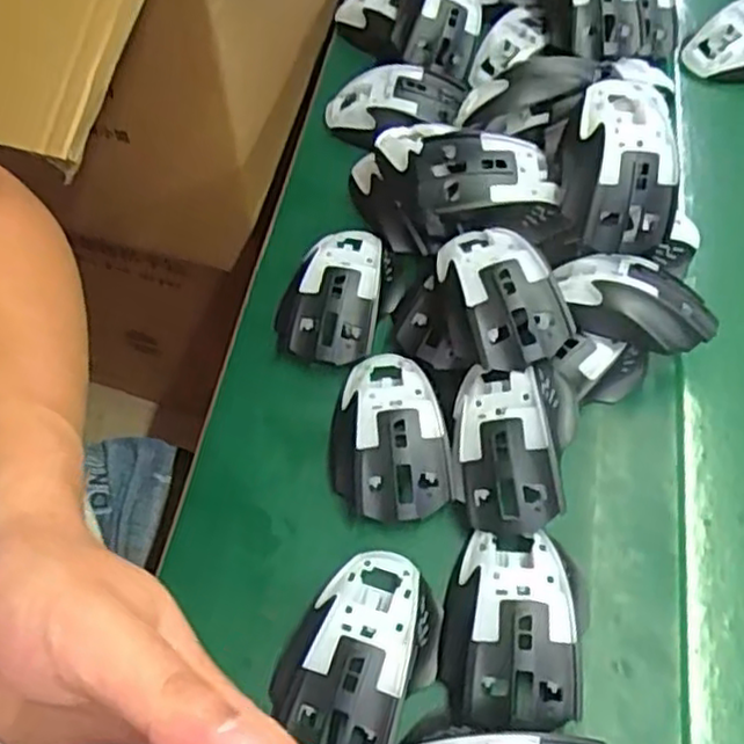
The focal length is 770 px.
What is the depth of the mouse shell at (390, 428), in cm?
48.2
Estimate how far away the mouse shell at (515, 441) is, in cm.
46.0
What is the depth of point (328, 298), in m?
0.52
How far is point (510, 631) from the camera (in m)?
0.40
